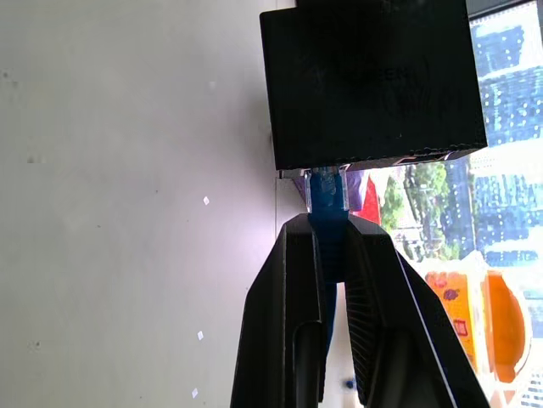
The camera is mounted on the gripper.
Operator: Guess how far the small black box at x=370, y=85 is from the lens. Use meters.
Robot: I'd estimate 0.084 meters.
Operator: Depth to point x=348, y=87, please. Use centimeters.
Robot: I'd say 8.5 centimeters.
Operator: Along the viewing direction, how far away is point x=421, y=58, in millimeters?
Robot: Close to 83 millimeters.
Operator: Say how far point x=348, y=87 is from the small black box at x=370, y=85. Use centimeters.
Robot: That's roughly 0.6 centimeters.
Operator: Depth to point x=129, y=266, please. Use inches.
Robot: 7.3 inches or so.
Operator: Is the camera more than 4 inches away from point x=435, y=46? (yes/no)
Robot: no
